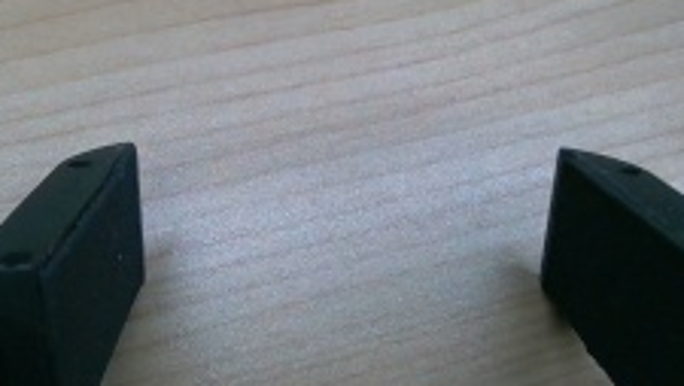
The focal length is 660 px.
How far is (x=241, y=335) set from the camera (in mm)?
106

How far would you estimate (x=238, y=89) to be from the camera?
0.126m

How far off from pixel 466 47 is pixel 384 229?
0.144 feet

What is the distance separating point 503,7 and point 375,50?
3.0 cm

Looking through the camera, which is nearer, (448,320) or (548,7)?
(448,320)

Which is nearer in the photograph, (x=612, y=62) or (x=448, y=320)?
(x=448, y=320)

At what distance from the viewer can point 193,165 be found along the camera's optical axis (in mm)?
118

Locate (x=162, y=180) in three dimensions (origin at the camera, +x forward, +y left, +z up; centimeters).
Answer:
(11.6, 3.2, 0.2)

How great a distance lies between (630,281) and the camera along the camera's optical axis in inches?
3.05

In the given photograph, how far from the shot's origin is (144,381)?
101 millimetres

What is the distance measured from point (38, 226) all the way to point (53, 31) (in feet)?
0.234

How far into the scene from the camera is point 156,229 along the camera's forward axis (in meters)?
0.112

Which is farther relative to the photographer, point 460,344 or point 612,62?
point 612,62

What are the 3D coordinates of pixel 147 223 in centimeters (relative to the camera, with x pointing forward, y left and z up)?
(11.3, 3.4, -0.5)

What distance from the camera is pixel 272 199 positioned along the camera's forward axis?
0.383 feet

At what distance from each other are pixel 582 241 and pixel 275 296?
48 millimetres

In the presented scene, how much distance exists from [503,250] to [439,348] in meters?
0.021

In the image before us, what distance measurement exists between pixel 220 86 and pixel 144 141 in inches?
0.71

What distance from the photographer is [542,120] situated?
0.423ft

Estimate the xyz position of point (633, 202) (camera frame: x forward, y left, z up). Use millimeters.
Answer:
(78, -33, -1)

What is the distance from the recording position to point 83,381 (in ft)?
0.239
